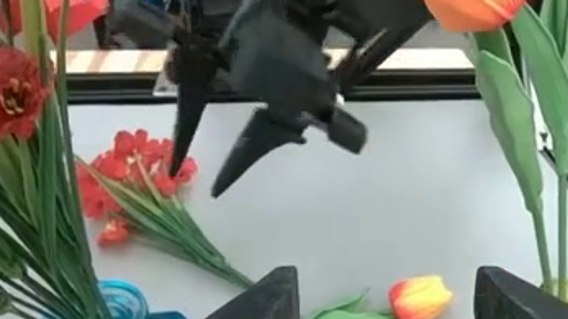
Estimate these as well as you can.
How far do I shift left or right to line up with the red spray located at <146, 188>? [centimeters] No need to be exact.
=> left 19
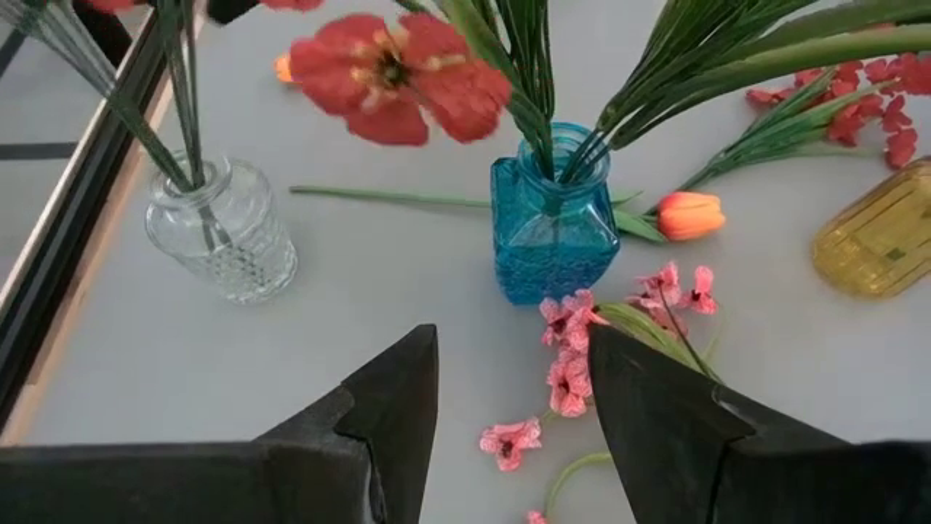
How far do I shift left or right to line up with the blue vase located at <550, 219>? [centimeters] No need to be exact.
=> right 3
